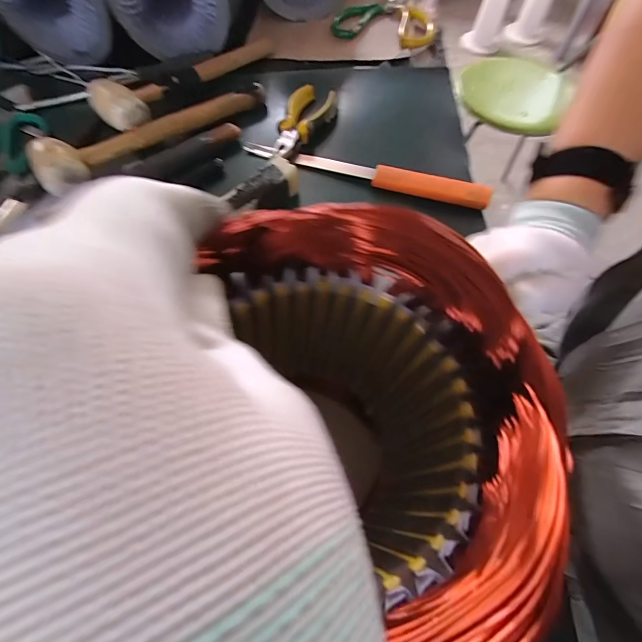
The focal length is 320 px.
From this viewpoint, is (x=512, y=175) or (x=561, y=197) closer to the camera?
(x=561, y=197)

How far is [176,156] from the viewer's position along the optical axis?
1.177 ft

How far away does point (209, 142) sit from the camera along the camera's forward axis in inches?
14.33

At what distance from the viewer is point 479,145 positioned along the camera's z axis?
1.503 meters

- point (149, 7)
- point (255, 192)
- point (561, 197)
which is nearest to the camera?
point (561, 197)

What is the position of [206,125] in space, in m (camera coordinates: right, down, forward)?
(-0.137, -0.234, 0.388)

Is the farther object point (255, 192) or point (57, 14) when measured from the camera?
point (57, 14)

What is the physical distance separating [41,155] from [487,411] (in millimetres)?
439

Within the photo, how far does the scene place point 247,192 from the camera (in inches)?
12.13

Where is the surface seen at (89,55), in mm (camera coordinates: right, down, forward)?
(-340, -390, 476)

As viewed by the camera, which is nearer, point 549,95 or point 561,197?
point 561,197

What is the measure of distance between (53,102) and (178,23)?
197mm

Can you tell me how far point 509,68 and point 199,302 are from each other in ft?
4.245

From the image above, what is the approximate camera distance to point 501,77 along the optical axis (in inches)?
36.94

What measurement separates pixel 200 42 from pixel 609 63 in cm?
46.9

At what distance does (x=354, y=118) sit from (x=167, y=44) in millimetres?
293

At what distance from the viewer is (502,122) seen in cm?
89.8

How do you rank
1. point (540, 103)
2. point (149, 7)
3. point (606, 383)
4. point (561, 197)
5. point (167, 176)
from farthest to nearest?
point (540, 103) > point (149, 7) > point (167, 176) > point (561, 197) > point (606, 383)

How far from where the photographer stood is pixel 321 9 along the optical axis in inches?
20.01

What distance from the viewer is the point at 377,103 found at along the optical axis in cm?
39.6

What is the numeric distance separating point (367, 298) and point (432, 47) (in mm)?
532

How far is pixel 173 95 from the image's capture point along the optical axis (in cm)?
40.6

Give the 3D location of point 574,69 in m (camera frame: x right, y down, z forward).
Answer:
(0.785, -0.779, 1.004)
